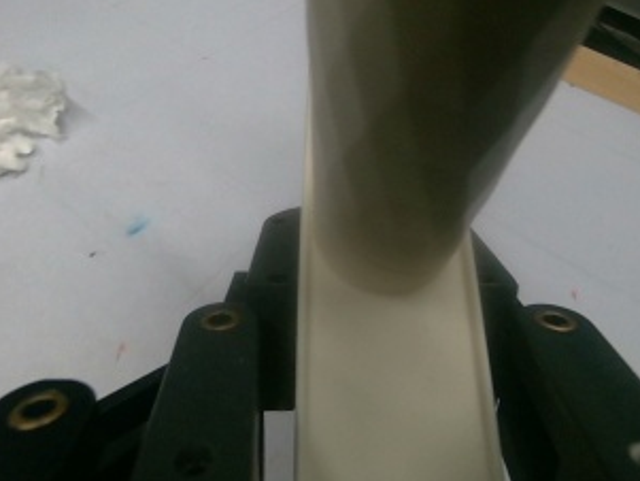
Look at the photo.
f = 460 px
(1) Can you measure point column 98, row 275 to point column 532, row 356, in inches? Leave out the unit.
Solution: 7.3
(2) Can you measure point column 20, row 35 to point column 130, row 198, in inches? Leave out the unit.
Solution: 6.5
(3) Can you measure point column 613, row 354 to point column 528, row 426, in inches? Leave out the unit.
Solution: 0.6
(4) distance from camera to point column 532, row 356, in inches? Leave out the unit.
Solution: 2.6
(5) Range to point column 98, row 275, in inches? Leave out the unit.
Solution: 7.9
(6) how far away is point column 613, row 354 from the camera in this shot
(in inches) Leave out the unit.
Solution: 2.5
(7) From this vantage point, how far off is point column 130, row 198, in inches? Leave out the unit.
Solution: 8.9
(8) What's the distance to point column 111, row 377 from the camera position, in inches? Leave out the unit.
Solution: 7.0
